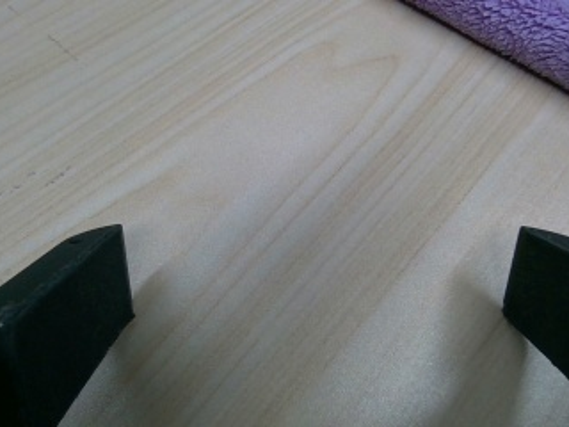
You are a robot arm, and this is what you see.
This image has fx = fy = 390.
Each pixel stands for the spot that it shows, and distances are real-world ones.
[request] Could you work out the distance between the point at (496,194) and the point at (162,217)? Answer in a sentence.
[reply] The direct distance between the point at (496,194) and the point at (162,217) works out to 9.7 cm.
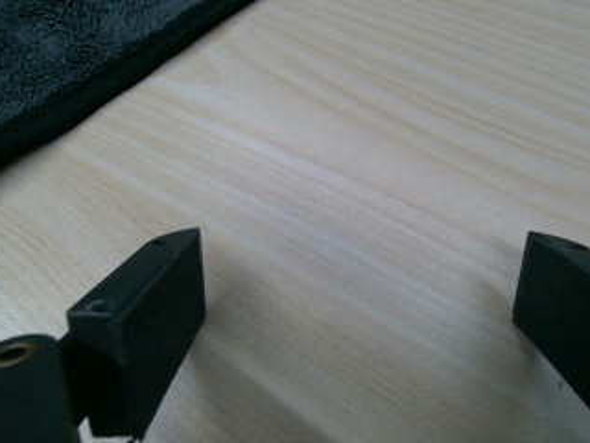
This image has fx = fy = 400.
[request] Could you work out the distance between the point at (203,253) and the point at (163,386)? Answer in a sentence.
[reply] The direct distance between the point at (203,253) and the point at (163,386) works out to 4.6 cm.
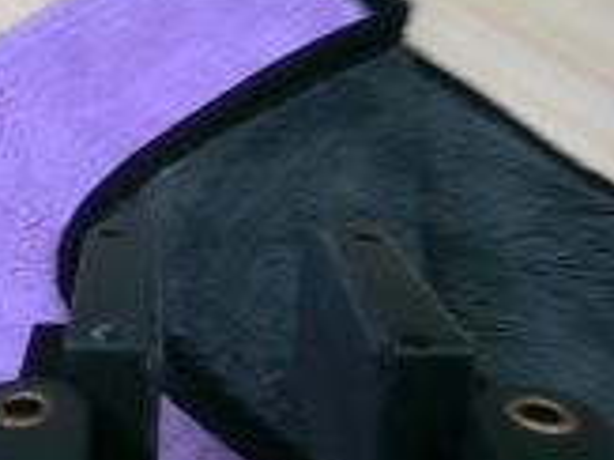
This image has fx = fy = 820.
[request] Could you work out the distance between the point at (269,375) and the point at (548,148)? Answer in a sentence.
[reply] The direct distance between the point at (269,375) and the point at (548,148) works out to 9.7 cm.
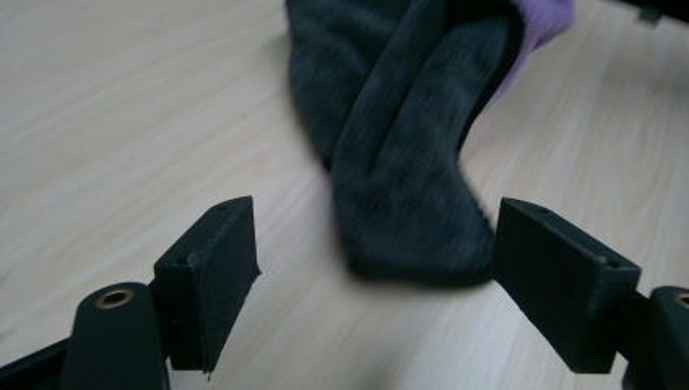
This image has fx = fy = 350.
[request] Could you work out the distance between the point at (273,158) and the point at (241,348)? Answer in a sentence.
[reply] The direct distance between the point at (273,158) and the point at (241,348) works out to 10.1 cm.
